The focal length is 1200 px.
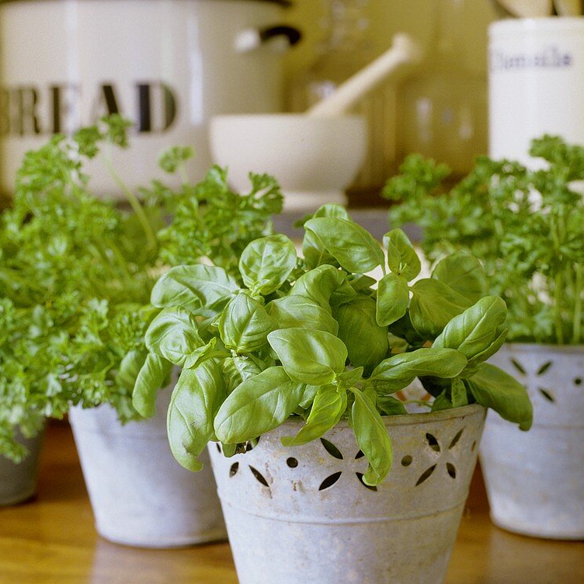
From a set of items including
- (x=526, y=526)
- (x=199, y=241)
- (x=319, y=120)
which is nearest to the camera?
(x=199, y=241)

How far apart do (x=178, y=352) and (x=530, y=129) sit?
0.52 m

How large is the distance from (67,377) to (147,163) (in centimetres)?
56

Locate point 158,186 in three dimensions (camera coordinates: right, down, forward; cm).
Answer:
(-9, -7, 84)

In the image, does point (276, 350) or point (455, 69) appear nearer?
point (276, 350)

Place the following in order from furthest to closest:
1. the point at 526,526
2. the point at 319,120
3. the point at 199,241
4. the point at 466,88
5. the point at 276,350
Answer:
1. the point at 466,88
2. the point at 319,120
3. the point at 526,526
4. the point at 199,241
5. the point at 276,350

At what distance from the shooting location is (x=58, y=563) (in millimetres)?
792

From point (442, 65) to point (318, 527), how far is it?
863mm

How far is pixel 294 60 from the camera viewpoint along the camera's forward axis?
5.10 feet

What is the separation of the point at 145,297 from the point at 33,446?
7.7 inches

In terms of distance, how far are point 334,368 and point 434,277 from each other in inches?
5.4

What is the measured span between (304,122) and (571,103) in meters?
0.25

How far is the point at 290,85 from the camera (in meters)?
1.47

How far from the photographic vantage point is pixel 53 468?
1.05 metres

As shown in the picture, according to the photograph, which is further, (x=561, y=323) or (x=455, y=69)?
(x=455, y=69)

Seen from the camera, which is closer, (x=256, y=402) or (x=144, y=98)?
(x=256, y=402)

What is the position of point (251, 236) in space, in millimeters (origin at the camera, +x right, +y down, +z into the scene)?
(-24, -33, 710)

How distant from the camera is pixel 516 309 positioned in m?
0.83

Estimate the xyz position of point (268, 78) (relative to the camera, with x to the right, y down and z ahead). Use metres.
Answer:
(-0.03, -0.24, 1.35)

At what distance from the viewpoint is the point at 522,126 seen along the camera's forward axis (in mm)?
1006

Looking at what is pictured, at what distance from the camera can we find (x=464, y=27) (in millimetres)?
1426

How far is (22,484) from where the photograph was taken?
94 cm

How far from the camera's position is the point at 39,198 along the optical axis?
0.83 metres
